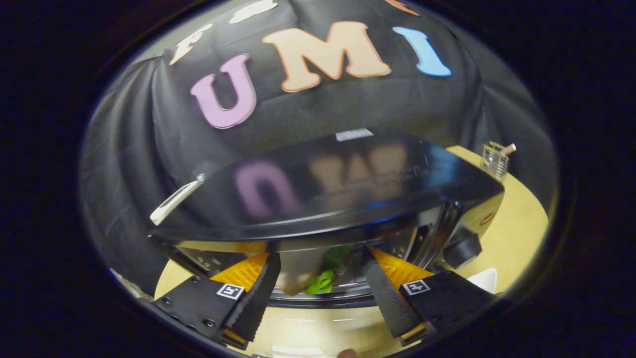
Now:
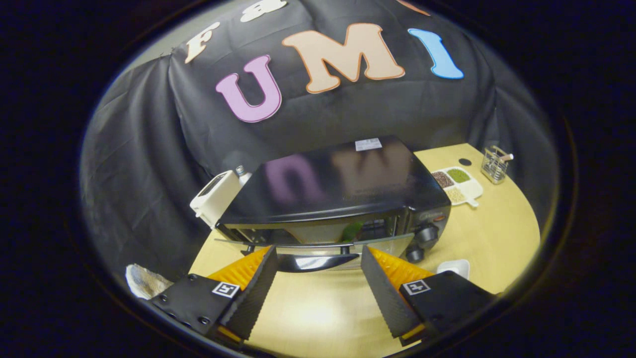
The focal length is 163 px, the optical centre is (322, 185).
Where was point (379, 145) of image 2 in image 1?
[369, 133]
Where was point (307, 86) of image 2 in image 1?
[283, 84]
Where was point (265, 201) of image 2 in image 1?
[203, 208]
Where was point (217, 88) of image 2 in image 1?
[192, 91]
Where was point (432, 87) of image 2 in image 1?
[418, 85]
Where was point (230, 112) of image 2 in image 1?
[202, 117]
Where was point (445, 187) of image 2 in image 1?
hidden
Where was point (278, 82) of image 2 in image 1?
[253, 82]
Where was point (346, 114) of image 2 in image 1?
[325, 115]
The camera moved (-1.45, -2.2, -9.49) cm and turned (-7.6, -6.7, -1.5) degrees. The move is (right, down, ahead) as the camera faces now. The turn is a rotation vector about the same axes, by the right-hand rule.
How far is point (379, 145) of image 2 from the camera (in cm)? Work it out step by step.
Match in image 1: (369, 133)
Lens distortion: too large to triangulate
Depth by eye ≈ 28.0 cm
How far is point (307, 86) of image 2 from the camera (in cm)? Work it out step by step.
Match in image 1: (283, 84)
Lens distortion: too large to triangulate
Depth by eye ≈ 46.5 cm
